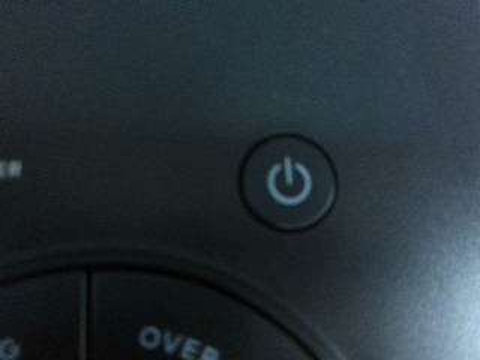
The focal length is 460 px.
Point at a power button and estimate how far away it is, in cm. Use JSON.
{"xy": [288, 183], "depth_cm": 5.7}
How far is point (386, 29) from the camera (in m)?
0.063
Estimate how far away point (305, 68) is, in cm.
6.0
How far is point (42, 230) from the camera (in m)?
0.052
